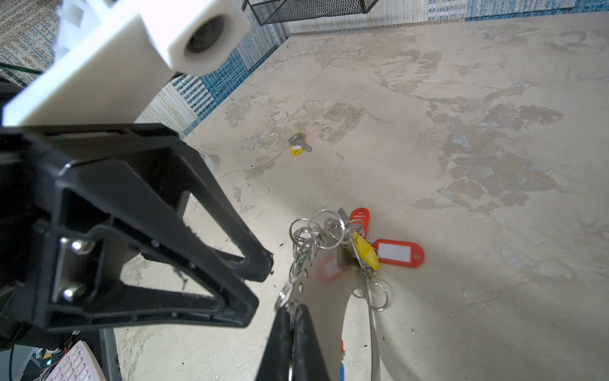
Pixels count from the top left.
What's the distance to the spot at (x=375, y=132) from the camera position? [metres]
approx. 0.348 m
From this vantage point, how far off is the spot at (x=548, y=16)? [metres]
approx. 0.347 m
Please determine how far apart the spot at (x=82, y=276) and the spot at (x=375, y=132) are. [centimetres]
approx. 34.0 cm
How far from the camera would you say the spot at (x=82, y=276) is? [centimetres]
approx. 8.1 cm
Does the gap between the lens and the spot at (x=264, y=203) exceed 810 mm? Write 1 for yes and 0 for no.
0
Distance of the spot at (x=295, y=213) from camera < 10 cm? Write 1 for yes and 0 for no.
0
